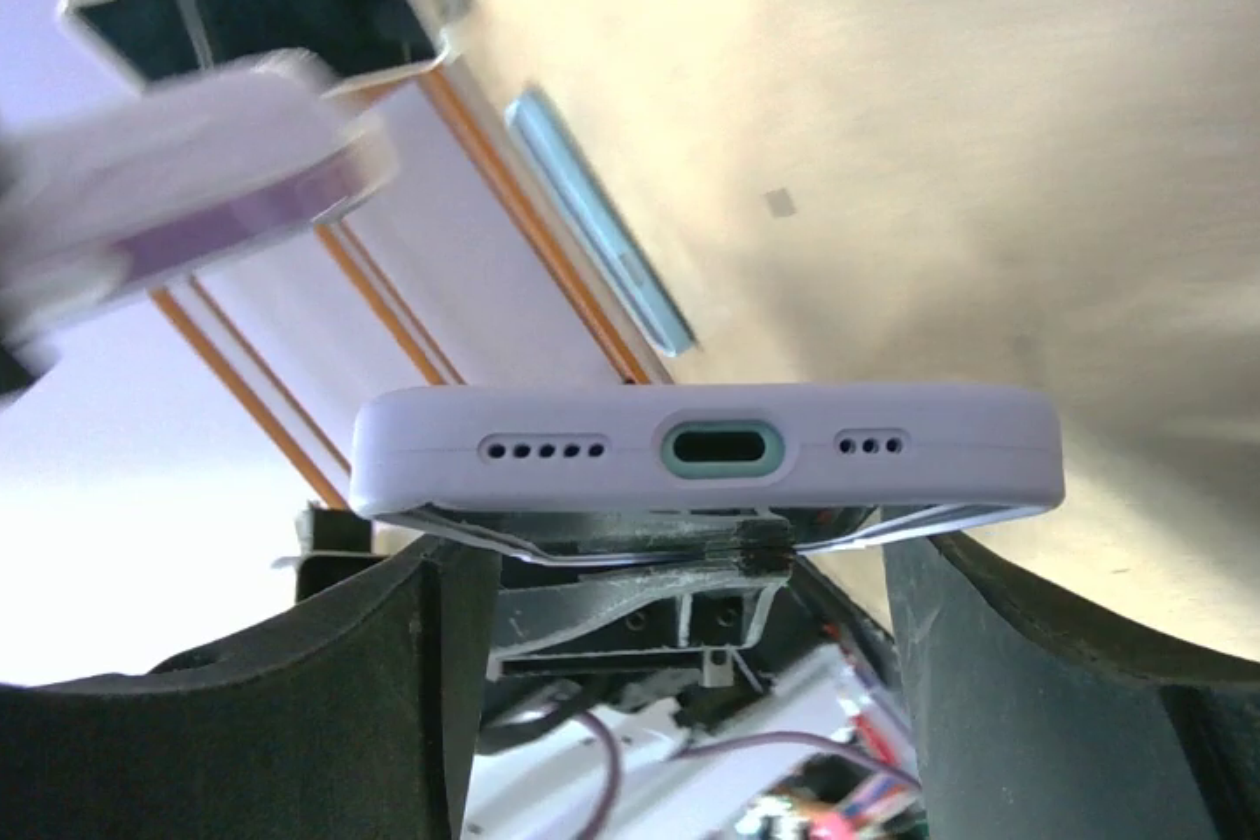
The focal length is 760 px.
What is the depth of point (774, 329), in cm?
24.3
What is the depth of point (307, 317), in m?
0.72
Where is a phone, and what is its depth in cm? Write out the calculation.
Pixel: (606, 473)
Opposite edges: (352, 476), (1061, 469)
Size in the image = √((1061 − 352)² + (476 − 469)²) = 709 px
Real size ≈ 8.2 cm
Depth = focal length × real size / size in the image = 760 × 8.2 / 709 = 8.8 cm
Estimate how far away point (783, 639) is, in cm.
58.0
